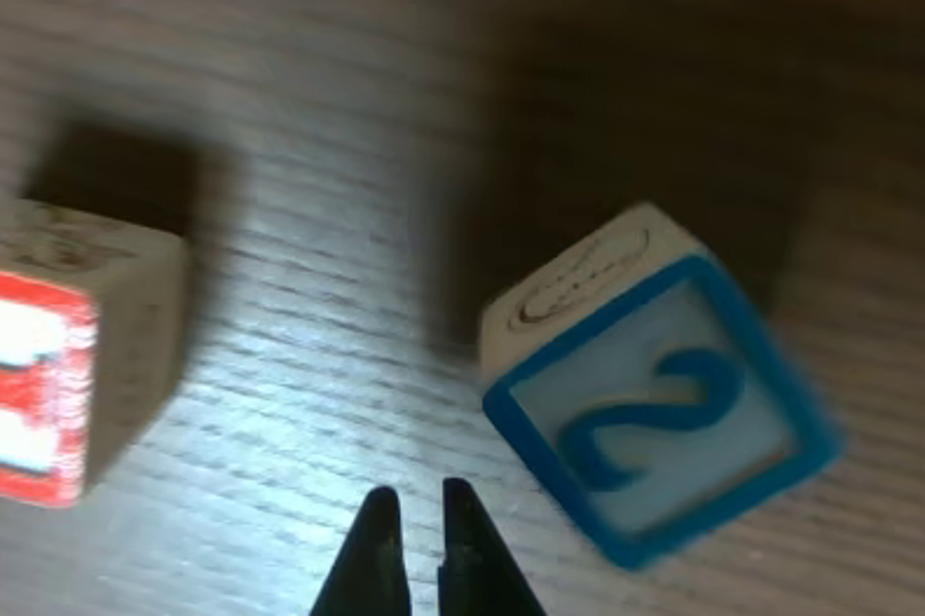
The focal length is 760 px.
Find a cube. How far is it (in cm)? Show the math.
Location: (654, 413)
Edge pixels: (532, 468), (757, 316)
Size in the image = sqrt((757 - 532)^2 + (468 - 316)^2) = 272 px
True size ≈ 2.9 cm
Distance = focal length * true size / size in the image = 760 * 2.9 / 272 = 8.1 cm
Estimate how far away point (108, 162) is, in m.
0.12
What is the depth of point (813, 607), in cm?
12.0
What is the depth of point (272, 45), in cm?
10.8
